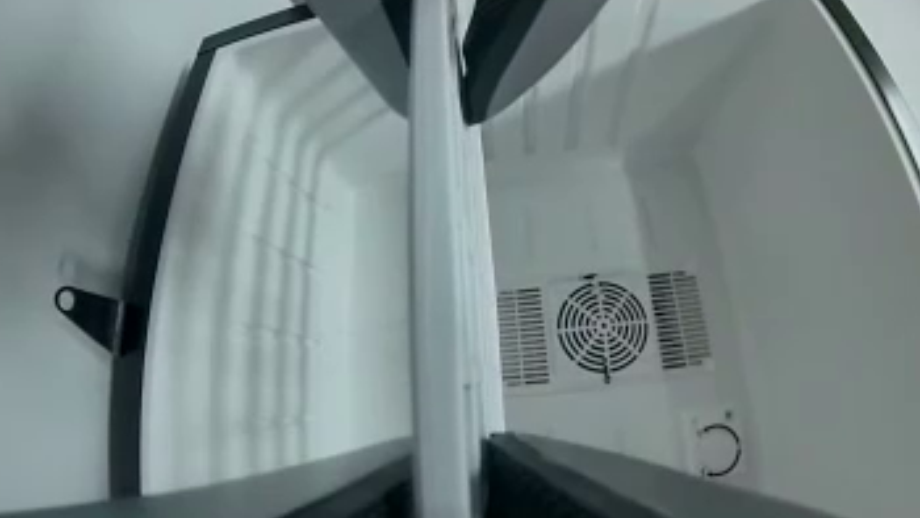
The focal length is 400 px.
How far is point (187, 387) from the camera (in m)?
0.205
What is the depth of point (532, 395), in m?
0.351
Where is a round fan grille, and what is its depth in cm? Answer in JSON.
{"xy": [600, 322], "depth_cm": 36.1}
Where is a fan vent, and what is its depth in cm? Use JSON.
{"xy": [676, 298], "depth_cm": 35.8}
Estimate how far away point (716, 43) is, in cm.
25.9
